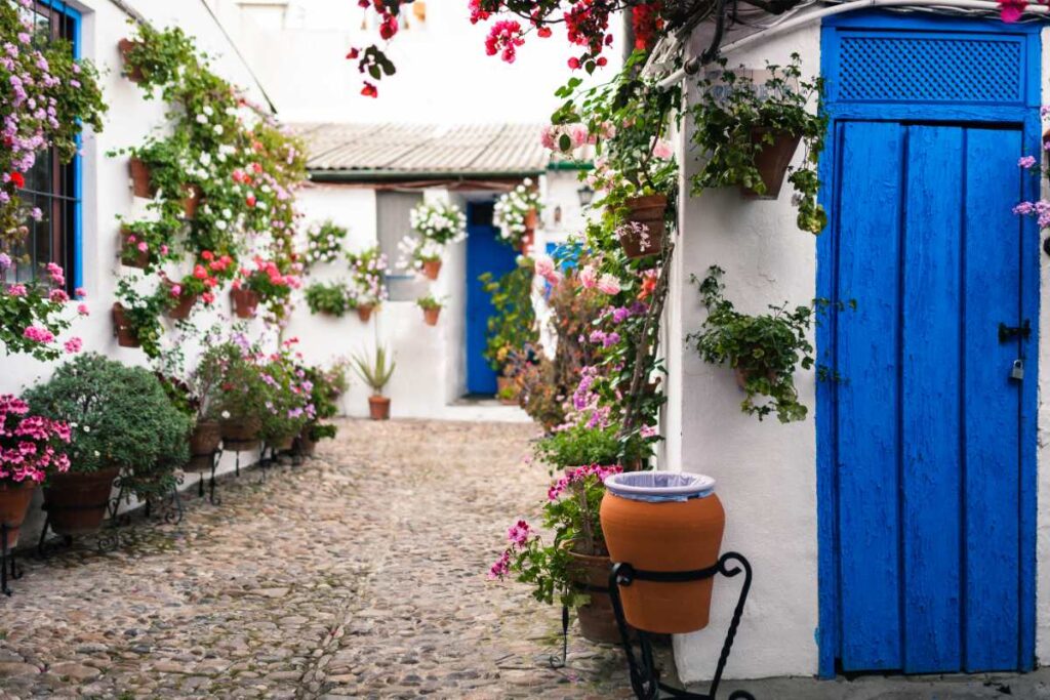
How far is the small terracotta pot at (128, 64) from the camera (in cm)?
718.0
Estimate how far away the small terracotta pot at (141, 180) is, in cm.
736.7
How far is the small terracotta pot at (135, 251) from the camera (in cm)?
716.8
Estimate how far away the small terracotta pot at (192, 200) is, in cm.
786.7
